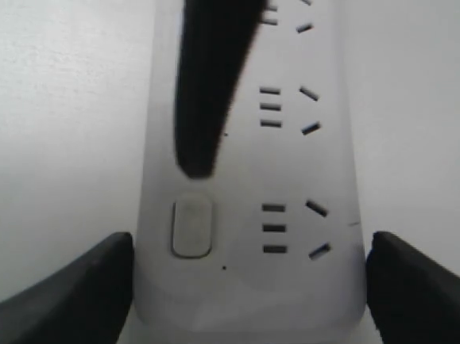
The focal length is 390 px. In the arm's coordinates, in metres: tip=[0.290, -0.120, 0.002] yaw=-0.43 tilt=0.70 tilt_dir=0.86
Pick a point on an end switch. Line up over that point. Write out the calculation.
End switch: at (191, 228)
Going straight down, the gripper lands at: (255, 276)
Offset right in the image ~ -0.021 m
Offset up in the image ~ 0.014 m
Image right, in the arm's axes = (cos(yaw), sin(yaw)) = (cos(-0.43), sin(-0.43)) = (0.909, -0.417)
Image up, in the arm's axes = (-sin(yaw), cos(yaw)) = (0.417, 0.909)
Move = offset right * image right + offset up * image up = -0.021 * (0.909, -0.417) + 0.014 * (0.417, 0.909) = (-0.013, 0.021) m
Goal = tip + move = (0.290, -0.120) + (-0.013, 0.021) = (0.277, -0.099) m
Distance to move = sqrt((-0.013)**2 + 0.021**2) = 0.025 m
Lined up to begin with (within 0.02 m)? 0.025 >= 0.02, so no
